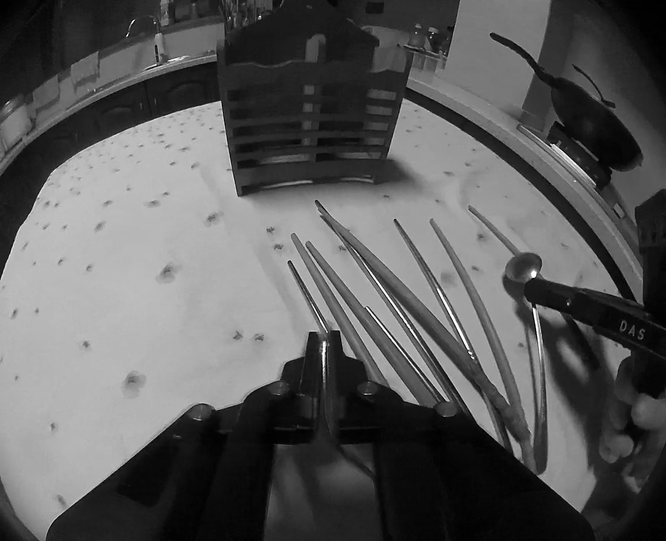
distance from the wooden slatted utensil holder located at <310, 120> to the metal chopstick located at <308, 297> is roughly 13.3 cm
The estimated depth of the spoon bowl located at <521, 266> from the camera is 16.4 cm.
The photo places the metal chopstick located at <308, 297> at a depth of 15.7 cm.
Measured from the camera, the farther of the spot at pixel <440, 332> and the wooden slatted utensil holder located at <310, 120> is the wooden slatted utensil holder located at <310, 120>.
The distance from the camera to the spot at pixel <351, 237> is 18.6 cm.
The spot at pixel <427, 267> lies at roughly 18.0 cm from the camera.
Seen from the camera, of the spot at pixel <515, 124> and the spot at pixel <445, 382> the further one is the spot at pixel <515, 124>.
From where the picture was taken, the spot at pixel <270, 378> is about 12.6 cm away.
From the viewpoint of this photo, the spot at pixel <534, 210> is 25.8 cm away.
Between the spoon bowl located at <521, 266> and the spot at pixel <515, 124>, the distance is 53.4 cm.
